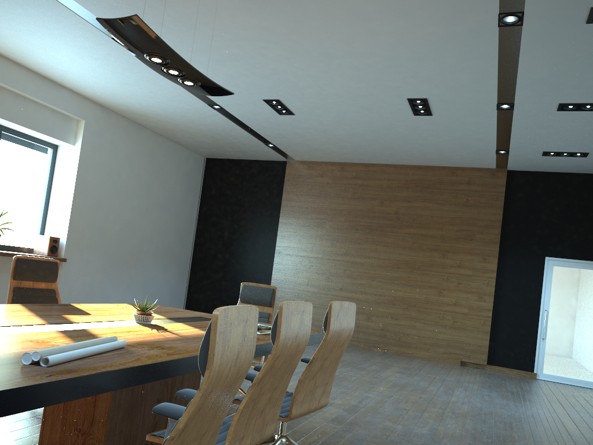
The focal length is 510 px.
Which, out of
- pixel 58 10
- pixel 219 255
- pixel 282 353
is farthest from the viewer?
pixel 219 255

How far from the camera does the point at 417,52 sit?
17.5ft

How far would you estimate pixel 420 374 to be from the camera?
792 centimetres

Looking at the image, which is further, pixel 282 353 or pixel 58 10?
pixel 58 10

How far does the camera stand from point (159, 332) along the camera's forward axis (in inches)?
122

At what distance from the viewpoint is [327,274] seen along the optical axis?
1050cm

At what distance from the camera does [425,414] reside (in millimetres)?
5306

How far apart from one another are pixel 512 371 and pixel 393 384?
11.7 feet

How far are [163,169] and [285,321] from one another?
8.89m

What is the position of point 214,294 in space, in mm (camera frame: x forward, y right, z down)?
(11508, -1838, 1072)

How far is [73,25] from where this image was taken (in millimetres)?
5759

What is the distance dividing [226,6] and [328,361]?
355cm

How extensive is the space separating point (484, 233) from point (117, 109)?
22.8ft

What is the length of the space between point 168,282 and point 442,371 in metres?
5.96

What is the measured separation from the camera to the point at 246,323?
5.60 feet

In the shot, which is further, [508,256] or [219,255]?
[219,255]

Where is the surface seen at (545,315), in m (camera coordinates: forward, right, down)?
(9.07, 4.40, 1.22)

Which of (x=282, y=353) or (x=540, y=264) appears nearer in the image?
(x=282, y=353)

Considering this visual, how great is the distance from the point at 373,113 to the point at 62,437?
19.3 feet

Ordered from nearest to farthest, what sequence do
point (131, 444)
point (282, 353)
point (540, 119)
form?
point (282, 353) < point (131, 444) < point (540, 119)

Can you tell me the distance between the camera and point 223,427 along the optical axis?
2.64 m

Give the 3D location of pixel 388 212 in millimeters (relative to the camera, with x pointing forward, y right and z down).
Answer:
(10191, 1823, -672)

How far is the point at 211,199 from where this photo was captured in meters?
11.8
